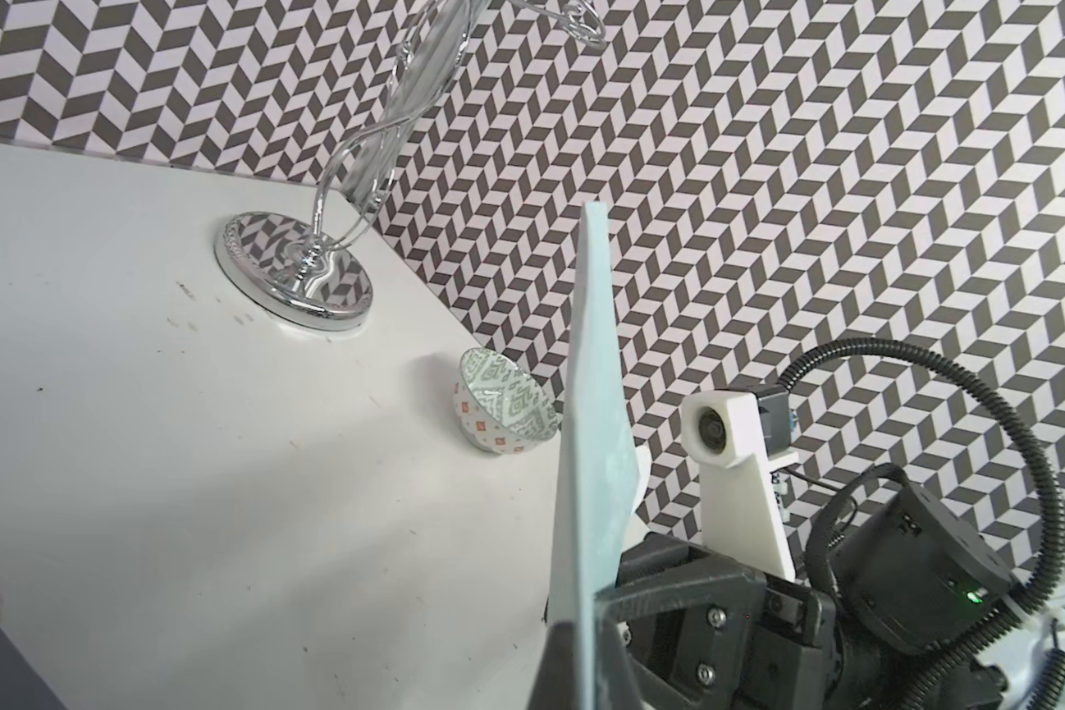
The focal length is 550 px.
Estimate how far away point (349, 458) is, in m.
0.430
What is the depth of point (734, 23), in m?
0.630
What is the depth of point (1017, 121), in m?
0.553
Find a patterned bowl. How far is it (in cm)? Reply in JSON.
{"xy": [488, 416], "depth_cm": 51.3}
